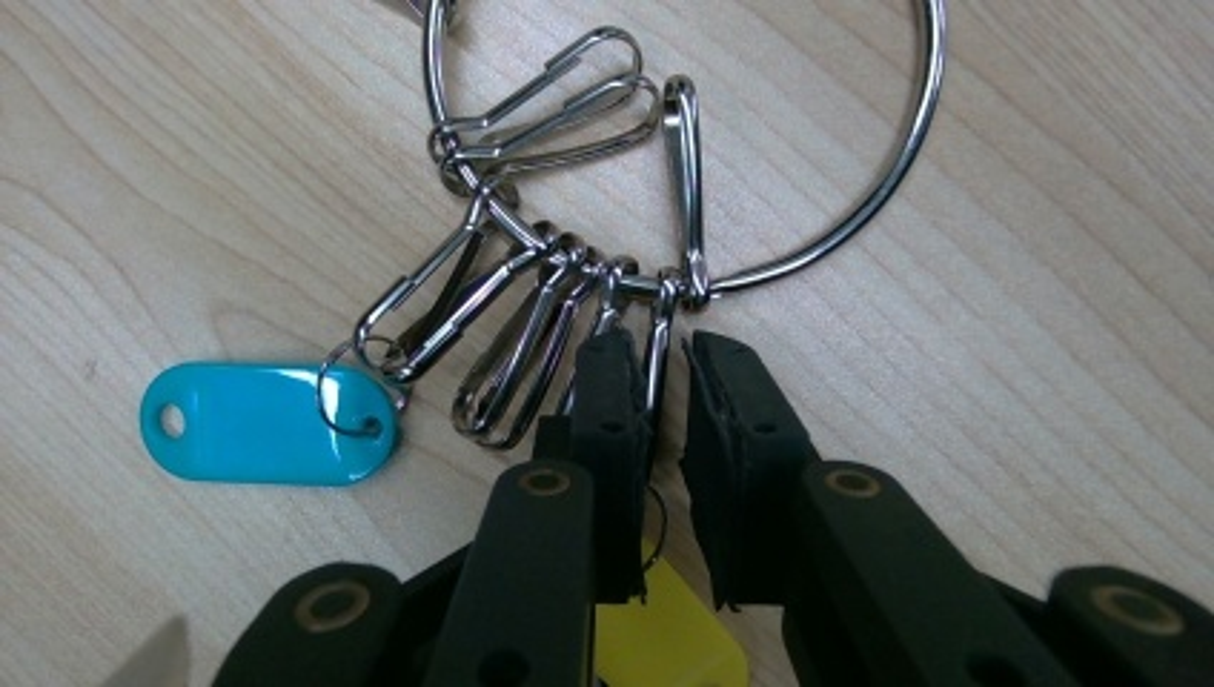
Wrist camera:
Give me the width of the glossy teal oval tag @ (267, 422), please. (Unit: metres)
=> Roughly 0.021 metres.
Quick question, how long is the glossy teal oval tag @ (267, 422) in metres?
=> Roughly 0.046 metres.
How far does the yellow tag @ (665, 636) sit from the glossy teal oval tag @ (267, 422) in metres?
=> Roughly 0.079 metres.
I'd like the distance from the camera to the yellow tag @ (665, 636). (Unit: metres)
=> Roughly 0.110 metres.
